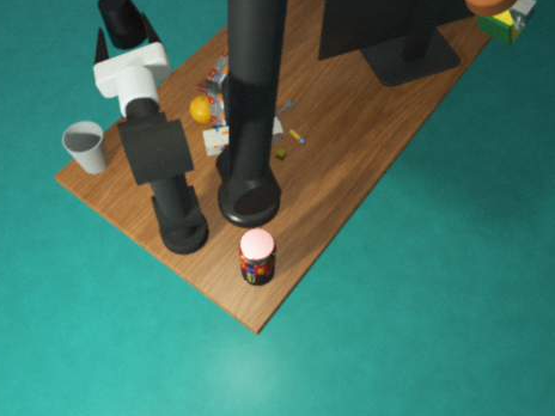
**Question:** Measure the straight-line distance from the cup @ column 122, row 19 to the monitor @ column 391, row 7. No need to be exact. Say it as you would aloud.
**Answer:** Five hundred eighty-eight millimetres

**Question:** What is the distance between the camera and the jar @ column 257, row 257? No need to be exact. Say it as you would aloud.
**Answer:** Eight hundred seventy-one millimetres

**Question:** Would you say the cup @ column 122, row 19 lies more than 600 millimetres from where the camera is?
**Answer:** Yep

